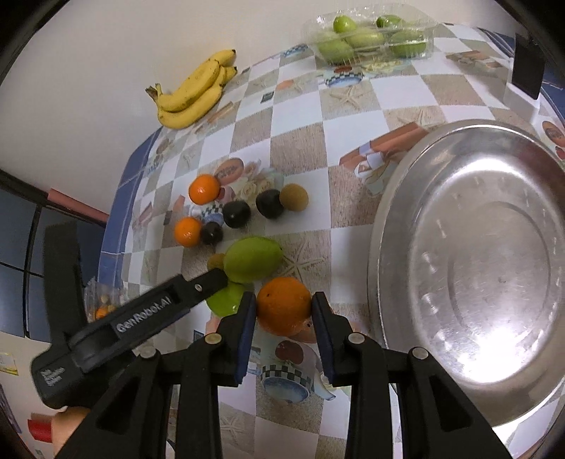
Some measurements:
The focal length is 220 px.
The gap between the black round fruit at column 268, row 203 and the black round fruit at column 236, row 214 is 0.018 meters.
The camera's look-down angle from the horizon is 56 deg.
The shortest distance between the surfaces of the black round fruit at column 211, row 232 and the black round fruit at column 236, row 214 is 0.018 meters.
